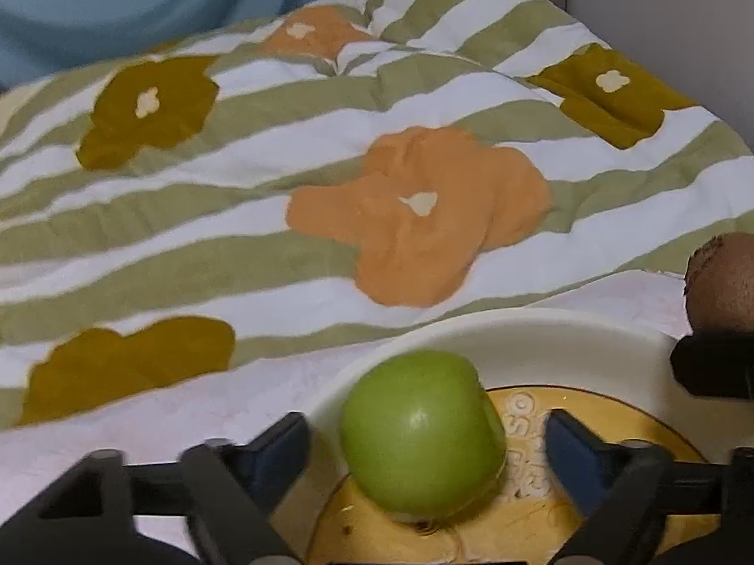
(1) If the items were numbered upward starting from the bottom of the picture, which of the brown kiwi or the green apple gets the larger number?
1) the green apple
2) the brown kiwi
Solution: 2)
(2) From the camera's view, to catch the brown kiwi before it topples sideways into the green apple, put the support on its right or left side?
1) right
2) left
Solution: 2)
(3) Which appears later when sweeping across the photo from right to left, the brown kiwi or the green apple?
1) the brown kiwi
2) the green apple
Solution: 2)
